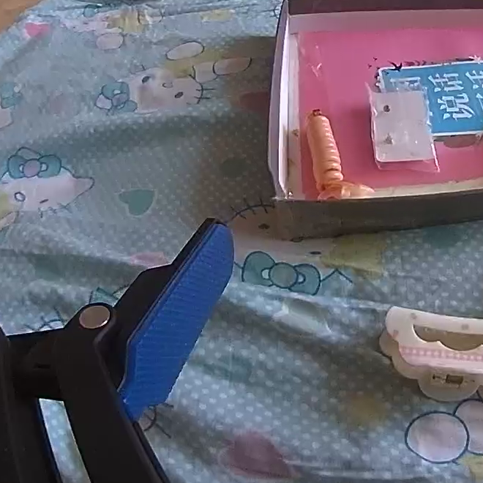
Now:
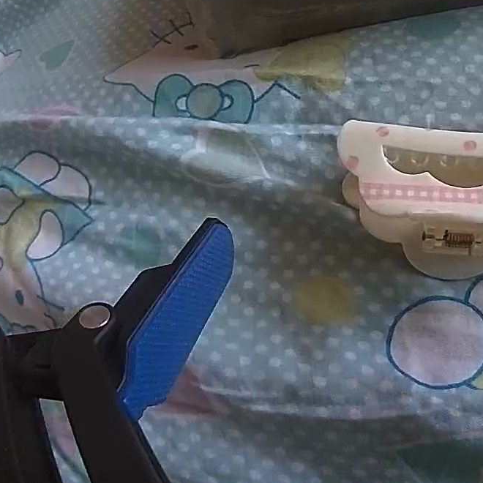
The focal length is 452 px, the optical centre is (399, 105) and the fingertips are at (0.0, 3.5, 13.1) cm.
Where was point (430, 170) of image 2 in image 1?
[440, 340]
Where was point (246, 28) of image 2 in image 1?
[314, 226]
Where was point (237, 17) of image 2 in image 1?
[309, 220]
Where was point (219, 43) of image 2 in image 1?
[292, 232]
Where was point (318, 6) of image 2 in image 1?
[366, 218]
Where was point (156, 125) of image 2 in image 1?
[253, 291]
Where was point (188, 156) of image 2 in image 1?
[278, 316]
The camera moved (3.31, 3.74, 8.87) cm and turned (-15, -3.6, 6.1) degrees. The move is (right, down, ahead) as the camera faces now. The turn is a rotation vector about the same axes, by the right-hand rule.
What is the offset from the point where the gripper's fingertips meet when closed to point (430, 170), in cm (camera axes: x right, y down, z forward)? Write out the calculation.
In image 1: (440, 340)
Lens distortion: too large to triangulate
Depth ≈ 13.2 cm
Right of the camera = (x - centre x) × depth / focal length = (430 - 399) × 13.2 / 452 = 0.9 cm
Down from the camera = (y - centre y) × depth / focal length = (170 - 105) × 13.2 / 452 = 1.9 cm
Offset = (right, down, depth) - fingertips = (0.9, 1.9, 13.2) - (0.0, 3.5, 13.1) = (0.9, -1.6, 0.1) cm
Is that point where the fingertips would close? maybe
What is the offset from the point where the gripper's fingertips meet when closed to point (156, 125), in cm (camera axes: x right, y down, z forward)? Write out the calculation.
In image 1: (253, 291)
Lens distortion: large, but it mostly cancels out here
With the camera's turn undone = (253, 291) rotated by (15, 3.6, -6.1) degrees = (306, 173)
Disparity in x = 306 - 156 = 150 px
Pixels from centre = 306 - 399 = -93 px
Depth = (focal length × move right - pixels from centre × move ahead) / disparity = (452 × 3.31 - (-93) × 8.87) / 150 = (1496.12 - (-824.91)) / 150 = 2321.03 / 150 = 15.5 cm
Right of the camera ≈ -9.3 cm
Down from the camera ≈ 0.8 cm
Offset = (right, down, depth) - fingertips = (-9.3, 0.8, 15.5) - (0.0, 3.5, 13.1) = (-9.3, -2.7, 2.4) cm
Is that point where the fingertips would close? no
